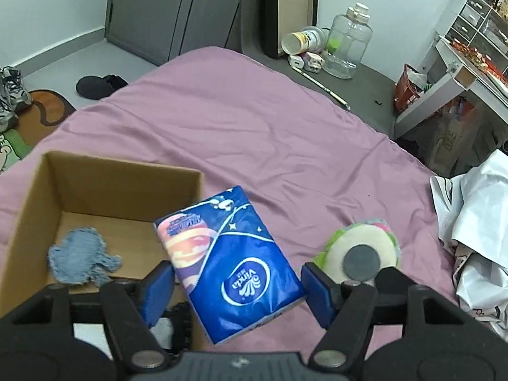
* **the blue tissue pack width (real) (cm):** 5
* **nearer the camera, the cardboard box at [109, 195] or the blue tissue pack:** blue tissue pack
